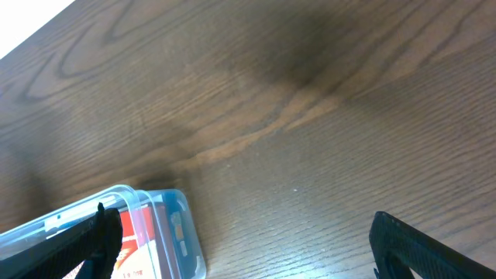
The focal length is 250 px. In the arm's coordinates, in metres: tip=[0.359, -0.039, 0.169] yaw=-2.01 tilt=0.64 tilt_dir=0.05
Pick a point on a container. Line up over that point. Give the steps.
Container: at (160, 251)
Spot straight below the gripper: (303, 192)
Offset right in the picture ≈ -0.133 m
Offset up in the picture ≈ -0.057 m
Picture right, in the arm's axes = (cos(yaw), sin(yaw)) = (cos(-2.01), sin(-2.01)) = (-0.425, -0.905)
Picture up, in the arm's axes = (-sin(yaw), cos(yaw)) = (0.905, -0.425)
Move = offset right × picture right + offset up × picture up = -0.133 × (-0.425, -0.905) + (-0.057) × (0.905, -0.425) = (0.005, 0.145) m
New position = tip + move = (0.359, -0.039) + (0.005, 0.145) = (0.364, 0.106) m
Distance to move = √(0.005² + 0.145²) = 0.145 m
Lined up already (within 0.02 m)? 0.145 ≥ 0.02, so no
